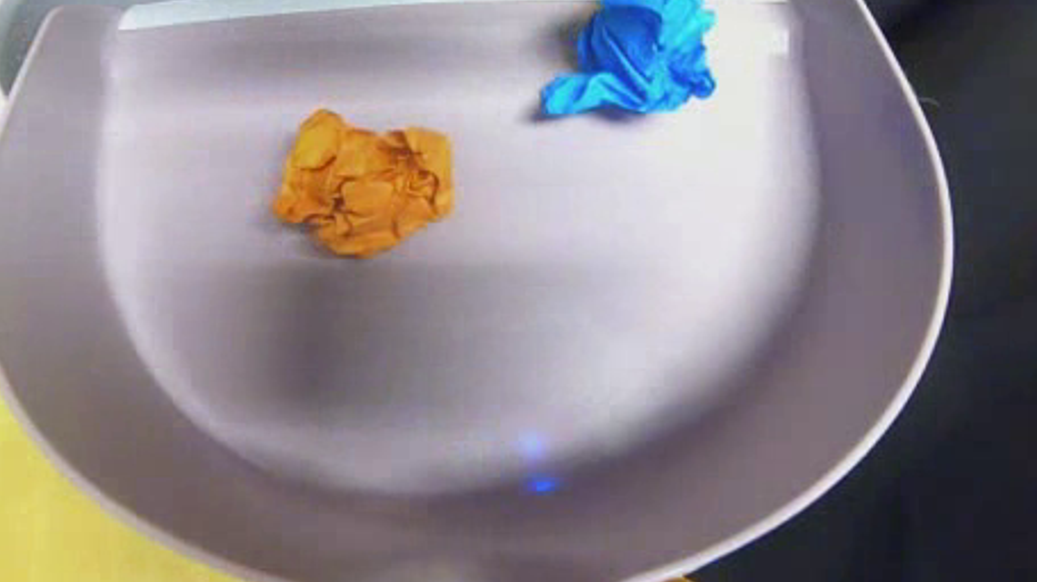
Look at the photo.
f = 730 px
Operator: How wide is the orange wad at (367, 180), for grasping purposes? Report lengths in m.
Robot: Approximately 0.041m
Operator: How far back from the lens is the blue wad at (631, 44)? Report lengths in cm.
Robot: Approximately 16.6cm
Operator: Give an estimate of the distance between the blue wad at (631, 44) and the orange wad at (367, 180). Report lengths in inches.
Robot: Approximately 2.8in
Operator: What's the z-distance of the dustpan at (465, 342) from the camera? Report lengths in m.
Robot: Approximately 0.160m
